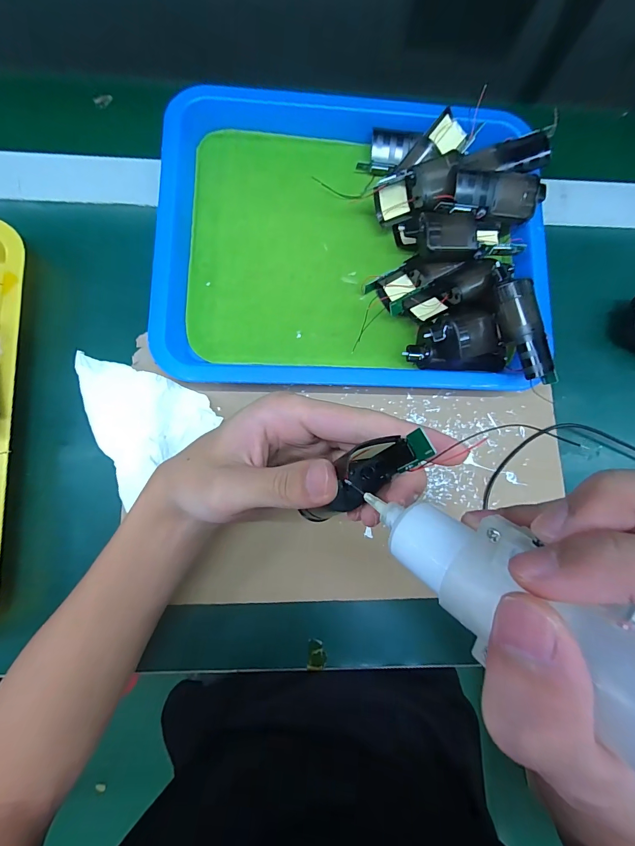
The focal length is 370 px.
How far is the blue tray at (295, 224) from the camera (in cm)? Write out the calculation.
Edges: (154, 359), (517, 362)
Physical size ~ 32.1 cm
Size in pixels = sqrt((517 - 154)**2 + (362 - 359)**2) = 363 px
Distance = focal length * physical size / size in pixels = 370 * 32.1 / 363 = 32.7 cm
